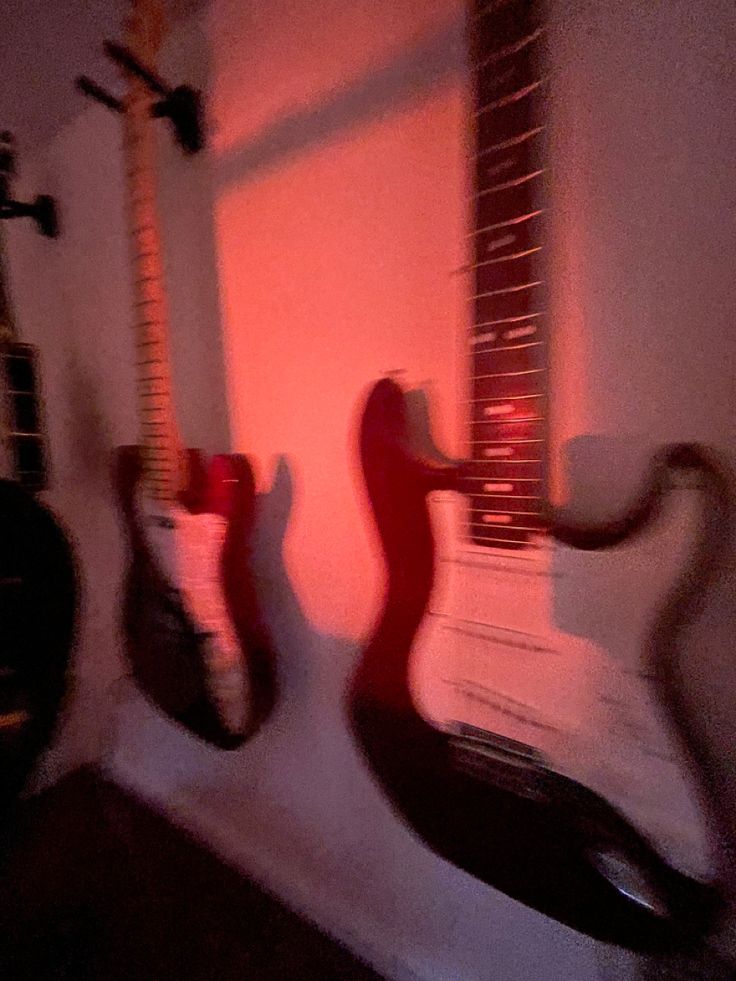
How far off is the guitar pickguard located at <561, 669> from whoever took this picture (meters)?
0.456 meters
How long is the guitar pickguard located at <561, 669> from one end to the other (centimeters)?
30.9 centimeters
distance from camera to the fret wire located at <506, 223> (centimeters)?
45.4 centimeters
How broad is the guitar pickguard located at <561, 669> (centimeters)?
21.7 centimeters
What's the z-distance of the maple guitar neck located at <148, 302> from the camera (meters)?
0.621 meters
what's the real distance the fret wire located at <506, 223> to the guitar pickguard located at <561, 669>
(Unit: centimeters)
30.1 centimeters
